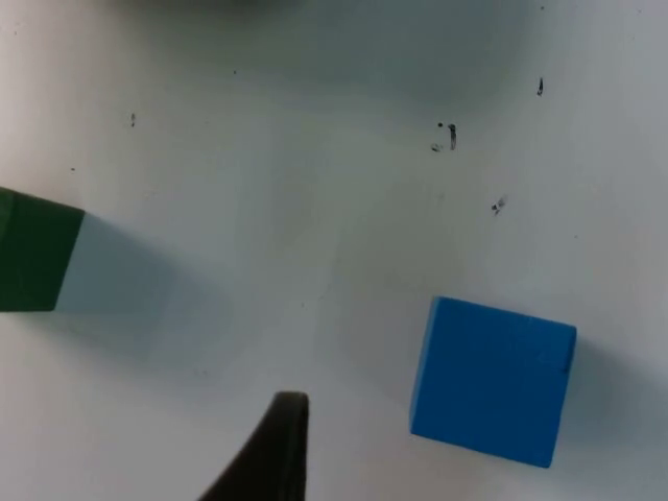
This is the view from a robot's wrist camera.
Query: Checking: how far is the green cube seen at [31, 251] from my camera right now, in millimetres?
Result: 269
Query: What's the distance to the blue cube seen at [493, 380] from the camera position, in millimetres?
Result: 224
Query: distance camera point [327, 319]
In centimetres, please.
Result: 28.3
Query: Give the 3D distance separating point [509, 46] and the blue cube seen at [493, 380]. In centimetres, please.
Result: 15.0
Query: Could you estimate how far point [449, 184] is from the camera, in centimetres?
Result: 28.0
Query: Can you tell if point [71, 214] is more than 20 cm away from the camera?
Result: Yes
